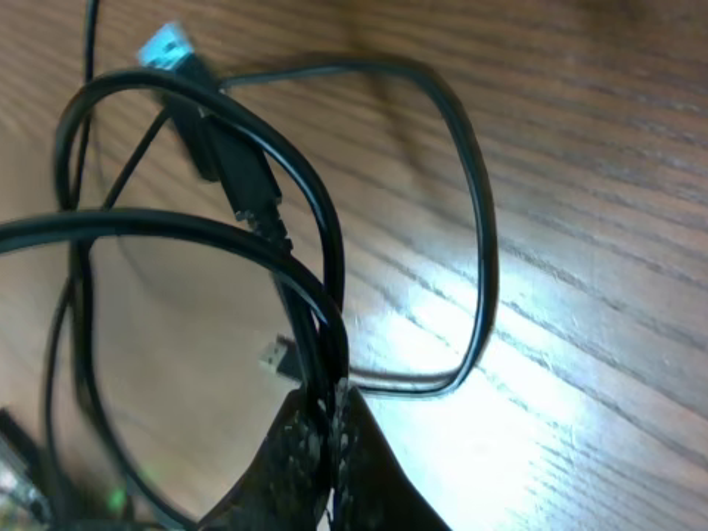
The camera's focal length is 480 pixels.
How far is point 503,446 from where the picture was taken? 193 mm.
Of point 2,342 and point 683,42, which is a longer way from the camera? Point 2,342.
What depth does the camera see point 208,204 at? 240 mm.
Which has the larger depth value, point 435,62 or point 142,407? Point 142,407.
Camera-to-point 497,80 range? 152 mm.
